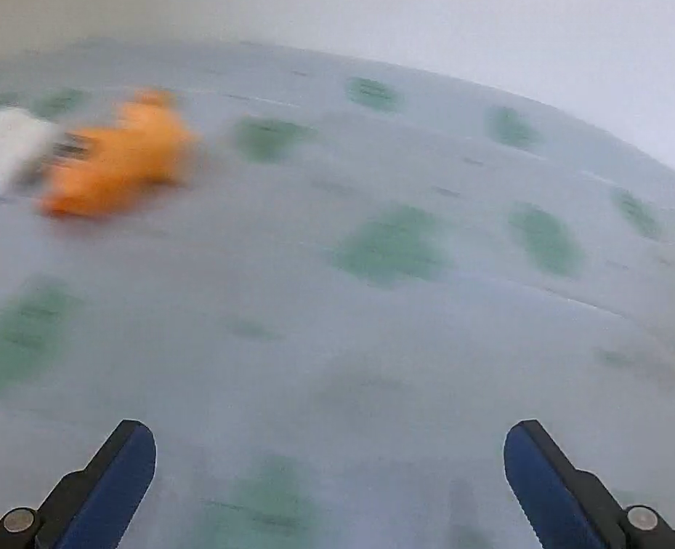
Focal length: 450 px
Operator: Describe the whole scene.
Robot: Two dark gripper fingers with blue inner pads reach in from the bottom corners over a pale bluish-grey surface that looks like fabric with green patches. A blurry orange item lies at the upper left next to something white. A plain pale wall-like area is visible behind the surface.
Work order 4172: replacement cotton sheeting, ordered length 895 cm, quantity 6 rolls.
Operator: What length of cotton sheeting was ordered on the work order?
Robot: The ordered length was 895 cm.
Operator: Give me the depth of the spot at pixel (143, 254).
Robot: 7.3 inches
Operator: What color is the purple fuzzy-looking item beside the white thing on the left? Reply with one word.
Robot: Orange
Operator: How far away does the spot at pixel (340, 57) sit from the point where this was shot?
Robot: 15.6 inches
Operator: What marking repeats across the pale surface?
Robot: Scattered green patches
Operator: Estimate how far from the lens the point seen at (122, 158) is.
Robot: 7.5 inches
